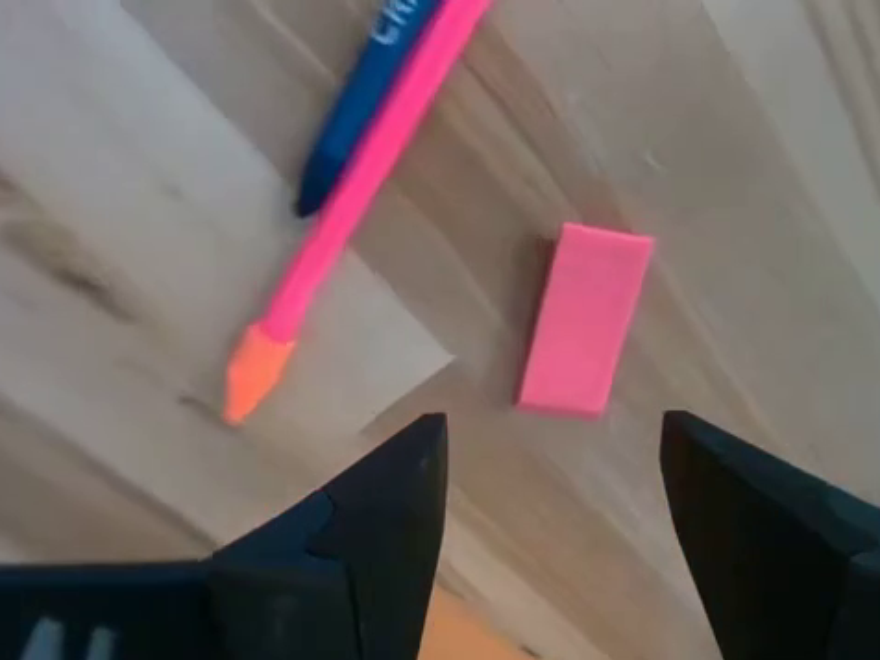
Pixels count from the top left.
**Seen from the camera, does reaching the pink eraser at pixel (601,257) from its right put the hand between the pink pencil at pixel (268,339) and the pink eraser at pixel (601,257)?**
No.

**Sweeping your gaze down the frame from its upper edge, which would you notice first, the pink pencil at pixel (268,339) or the blue crayon at pixel (322,172)?**
The blue crayon.

**Which side of the image centre has room free of the pink pencil at pixel (268,339), right or left?**
Right.

**If this photo were mirrored left-to-right, would the pink eraser at pixel (601,257) then appear to the right of the blue crayon at pixel (322,172)?**
No.

**Would a small leftward shift of the gripper, as seen by the wrist camera, take it away from or toward the blue crayon at pixel (322,172)?**
Toward.

